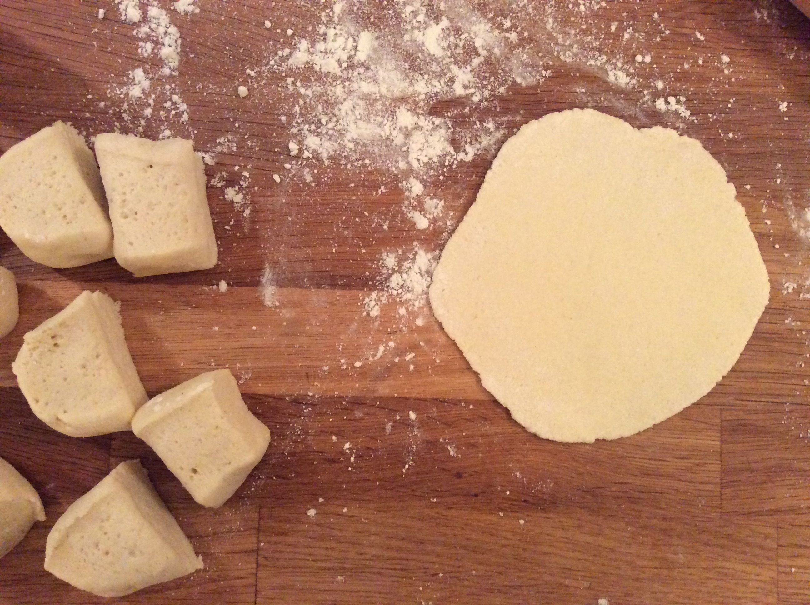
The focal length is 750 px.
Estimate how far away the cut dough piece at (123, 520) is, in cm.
29.9
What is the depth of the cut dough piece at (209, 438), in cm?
30.0
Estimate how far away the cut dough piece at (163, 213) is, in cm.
30.1
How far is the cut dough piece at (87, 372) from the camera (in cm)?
29.9
